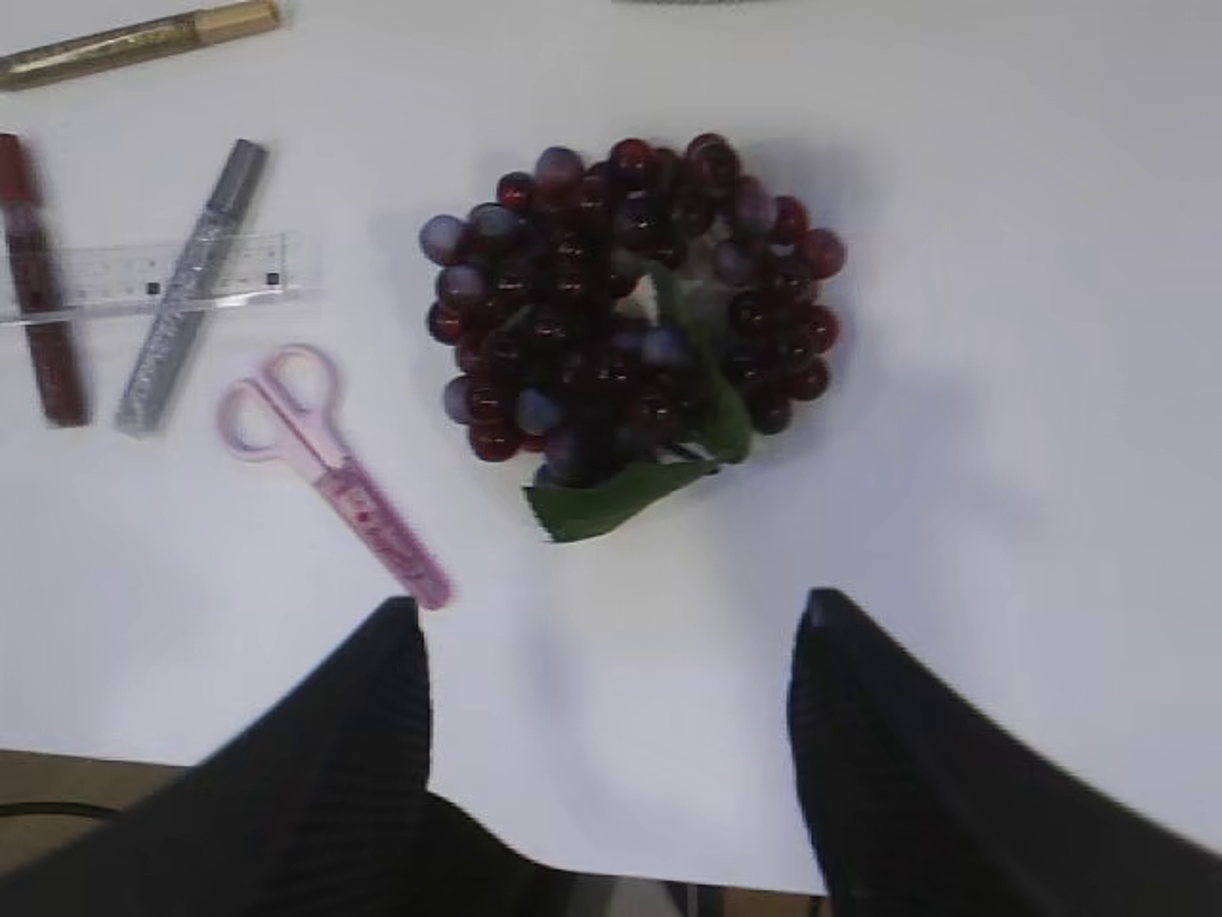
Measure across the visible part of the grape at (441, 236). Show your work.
Physical size ≈ 1.7 cm
Edge pixels: (433, 263), (449, 216)
Size in the image = √((449 − 433)² + (263 − 216)²) = 50 px
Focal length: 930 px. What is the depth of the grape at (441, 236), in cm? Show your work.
Distance from the camera = focal length × physical size ÷ size in the image = 930 × 1.7 ÷ 50 = 31.6 cm
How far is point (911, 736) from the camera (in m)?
0.084
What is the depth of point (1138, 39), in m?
0.367
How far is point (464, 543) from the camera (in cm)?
36.8
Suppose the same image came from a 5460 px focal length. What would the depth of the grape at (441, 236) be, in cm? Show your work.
Distance from the camera = focal length × physical size ÷ size in the image = 5460 × 1.7 ÷ 50 = 185.6 cm
